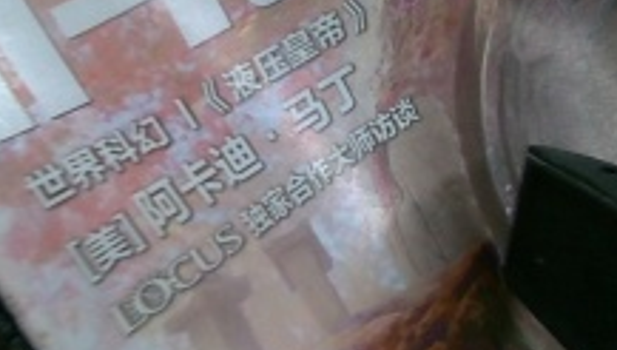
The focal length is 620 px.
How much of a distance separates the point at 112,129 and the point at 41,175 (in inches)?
0.41

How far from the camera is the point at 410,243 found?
3.58 inches

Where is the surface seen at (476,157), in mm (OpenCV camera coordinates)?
(24, -3, 99)

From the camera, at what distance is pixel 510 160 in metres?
0.102

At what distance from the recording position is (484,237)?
0.098 meters

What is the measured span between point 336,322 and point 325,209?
15mm

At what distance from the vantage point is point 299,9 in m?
0.086

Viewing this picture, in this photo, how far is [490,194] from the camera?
9.9 centimetres

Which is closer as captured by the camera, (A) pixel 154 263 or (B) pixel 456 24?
(A) pixel 154 263

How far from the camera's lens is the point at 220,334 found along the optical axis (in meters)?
0.071

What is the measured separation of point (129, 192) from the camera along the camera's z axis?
0.228 feet

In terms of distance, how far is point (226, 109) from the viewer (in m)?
0.080

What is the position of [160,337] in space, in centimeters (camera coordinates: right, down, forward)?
(-1.6, 1.8, 6.6)

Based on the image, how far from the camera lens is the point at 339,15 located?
8.9 centimetres

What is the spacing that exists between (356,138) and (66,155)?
0.134 feet

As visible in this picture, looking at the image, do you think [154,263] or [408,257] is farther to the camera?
[408,257]

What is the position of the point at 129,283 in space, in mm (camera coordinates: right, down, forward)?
(-20, 12, 66)

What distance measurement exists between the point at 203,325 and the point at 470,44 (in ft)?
0.196

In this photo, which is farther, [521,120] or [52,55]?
[521,120]

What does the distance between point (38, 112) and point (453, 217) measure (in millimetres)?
61
